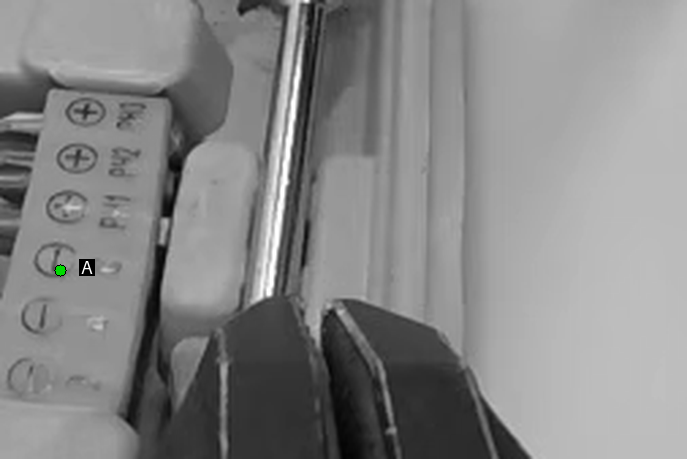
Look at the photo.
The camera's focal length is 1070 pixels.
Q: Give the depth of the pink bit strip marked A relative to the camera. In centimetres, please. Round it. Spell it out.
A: twelve centimetres
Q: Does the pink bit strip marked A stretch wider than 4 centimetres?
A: nope
